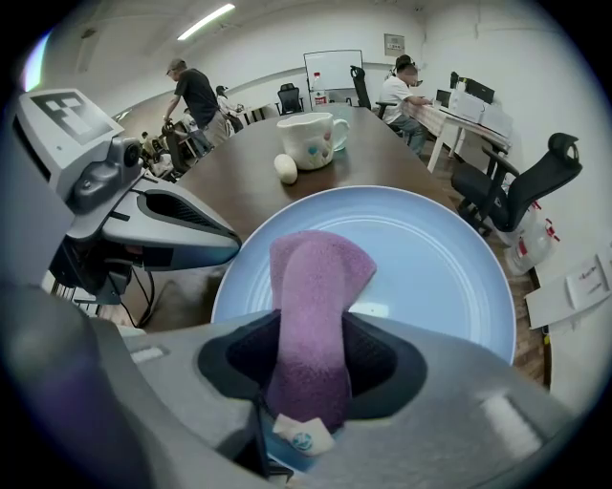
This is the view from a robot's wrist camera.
For the log: distance between the purple cloth at pixel (312, 287) and pixel (400, 193)?
About 5.3 inches.
Quick sanity check: the purple cloth at pixel (312, 287) more than 6 inches out from the camera? (yes/no)
No.
Where along the depth axis is pixel (352, 234), counting from the camera?
About 5.9 inches.
